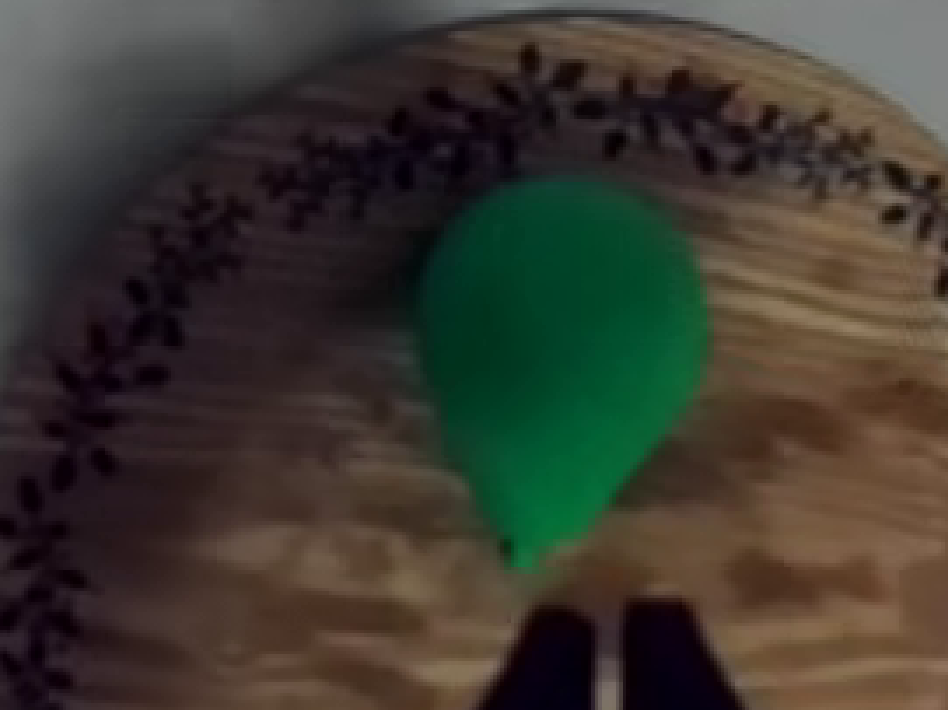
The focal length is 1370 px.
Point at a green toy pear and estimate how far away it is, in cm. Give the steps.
Pixel: (561, 288)
Edge pixels: (485, 196), (635, 469)
Size in the image = √((635 − 485)² + (469 − 196)²) = 311 px
Real size ≈ 6.3 cm
Distance = focal length × real size / size in the image = 1370 × 6.3 / 311 = 27.8 cm
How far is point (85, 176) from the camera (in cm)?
28.4
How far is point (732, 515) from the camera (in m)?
0.336
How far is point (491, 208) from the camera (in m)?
0.275
